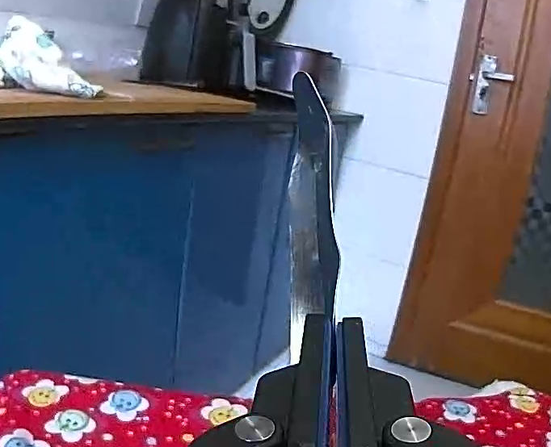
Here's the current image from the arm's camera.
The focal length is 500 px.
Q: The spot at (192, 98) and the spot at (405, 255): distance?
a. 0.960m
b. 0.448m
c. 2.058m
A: a
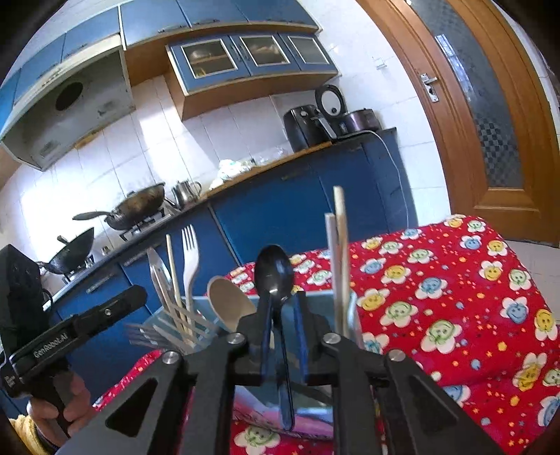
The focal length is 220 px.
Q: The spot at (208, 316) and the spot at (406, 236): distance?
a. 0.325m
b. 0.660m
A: a
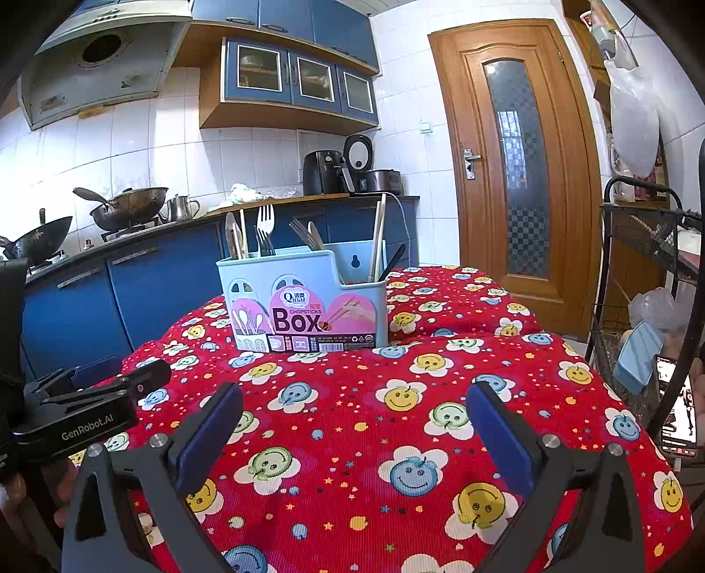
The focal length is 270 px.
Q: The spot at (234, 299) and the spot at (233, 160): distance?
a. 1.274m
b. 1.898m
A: a
